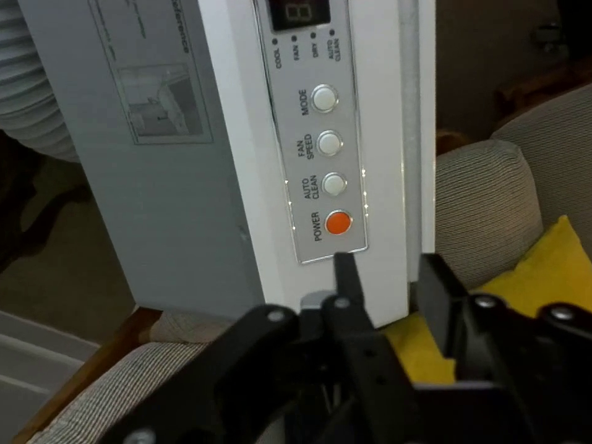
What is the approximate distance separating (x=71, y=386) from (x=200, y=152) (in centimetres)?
47.4

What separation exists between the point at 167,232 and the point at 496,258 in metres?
0.521

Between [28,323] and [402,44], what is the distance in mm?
1508

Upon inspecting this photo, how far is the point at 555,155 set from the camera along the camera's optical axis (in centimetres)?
69.5

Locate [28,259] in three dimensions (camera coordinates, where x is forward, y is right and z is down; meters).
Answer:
(1.298, -0.751, 0.105)

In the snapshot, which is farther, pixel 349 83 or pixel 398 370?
pixel 349 83

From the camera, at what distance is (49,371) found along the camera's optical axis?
52.37 inches

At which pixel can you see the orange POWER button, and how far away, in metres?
[338,223], 0.281 metres

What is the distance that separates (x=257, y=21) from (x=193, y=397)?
0.191m

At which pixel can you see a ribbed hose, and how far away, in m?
(2, 73), 0.416 m

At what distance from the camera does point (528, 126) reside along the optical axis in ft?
2.288

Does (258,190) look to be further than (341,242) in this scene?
No

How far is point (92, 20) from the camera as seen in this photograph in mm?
258

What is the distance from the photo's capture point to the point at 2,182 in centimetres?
72.2

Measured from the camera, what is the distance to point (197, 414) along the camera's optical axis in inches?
3.38

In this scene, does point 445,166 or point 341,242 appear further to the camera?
point 445,166

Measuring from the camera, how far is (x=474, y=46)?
95.9 cm

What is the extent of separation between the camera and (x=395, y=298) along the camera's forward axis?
12.50 inches

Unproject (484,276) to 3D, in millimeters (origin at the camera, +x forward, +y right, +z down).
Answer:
(678, 285, 82)
